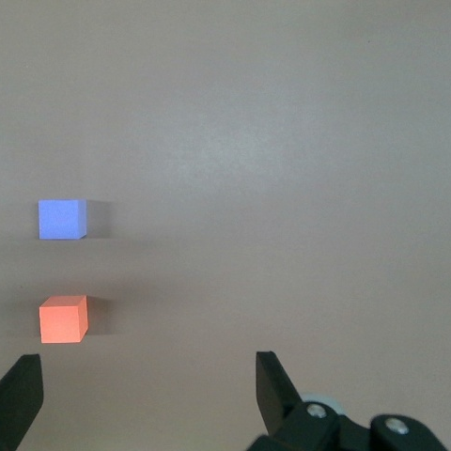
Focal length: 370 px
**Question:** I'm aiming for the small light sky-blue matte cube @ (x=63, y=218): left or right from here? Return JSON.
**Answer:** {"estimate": "left"}

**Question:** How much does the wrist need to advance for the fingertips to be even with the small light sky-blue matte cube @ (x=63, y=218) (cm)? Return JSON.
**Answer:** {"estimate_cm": 39.4}

